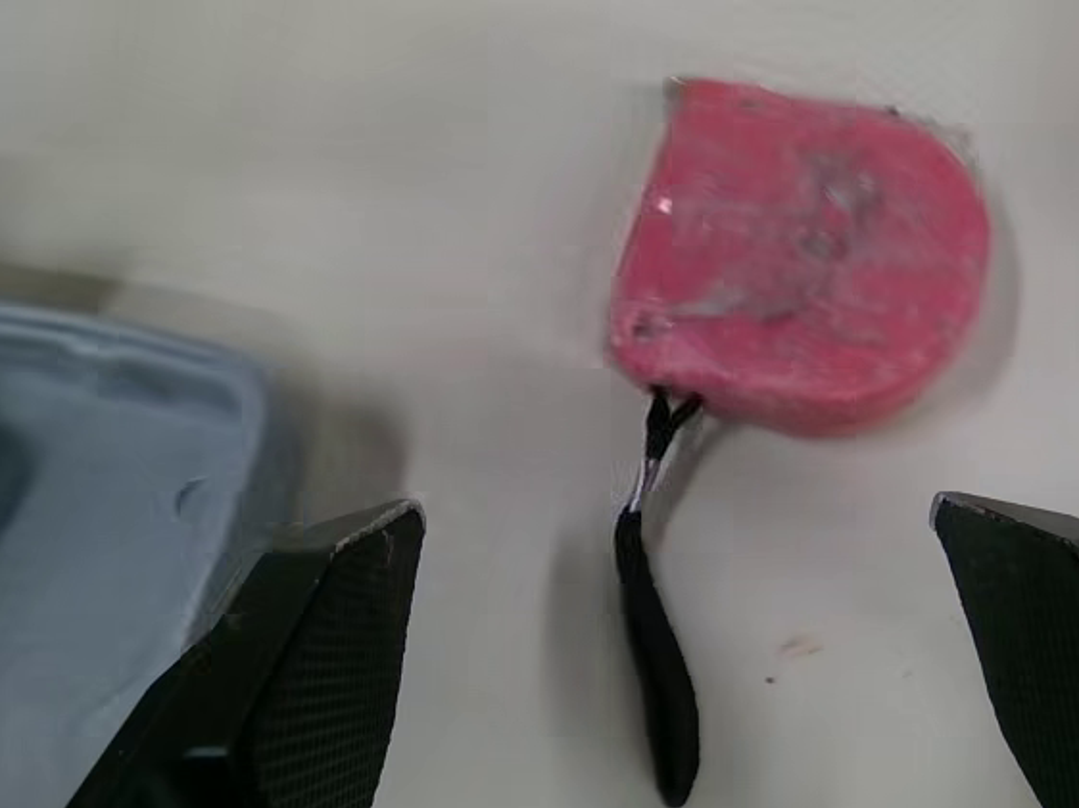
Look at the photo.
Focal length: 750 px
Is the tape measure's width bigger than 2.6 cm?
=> yes
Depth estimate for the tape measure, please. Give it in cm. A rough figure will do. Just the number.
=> 13
